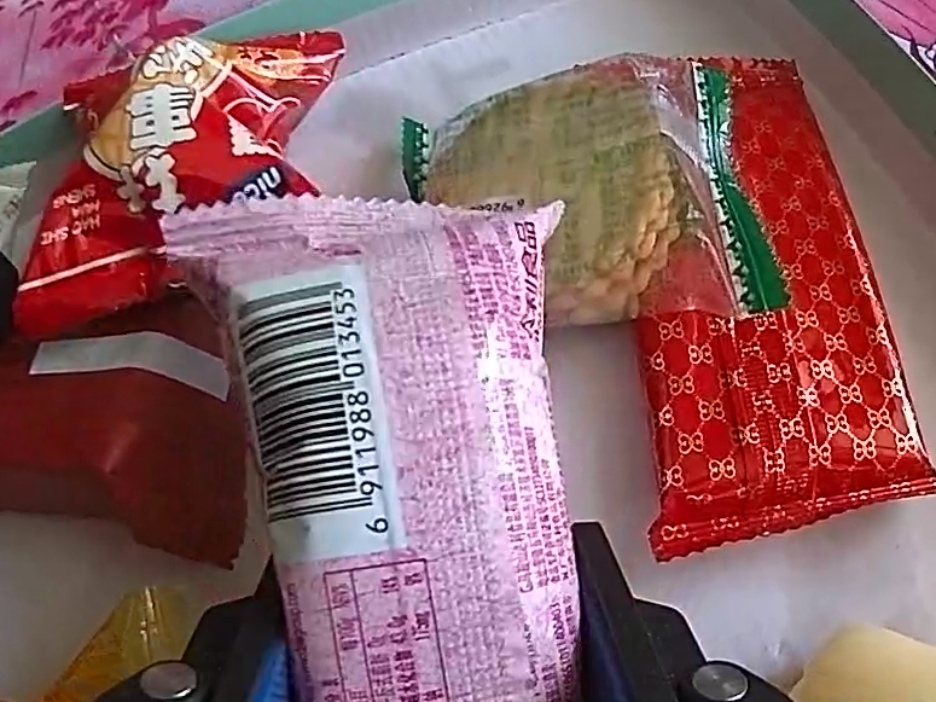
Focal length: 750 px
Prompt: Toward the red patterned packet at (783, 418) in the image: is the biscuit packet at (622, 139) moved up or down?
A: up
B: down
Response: B

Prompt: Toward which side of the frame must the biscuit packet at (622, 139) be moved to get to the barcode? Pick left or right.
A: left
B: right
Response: A

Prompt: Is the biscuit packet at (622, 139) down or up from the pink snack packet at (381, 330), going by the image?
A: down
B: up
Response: B

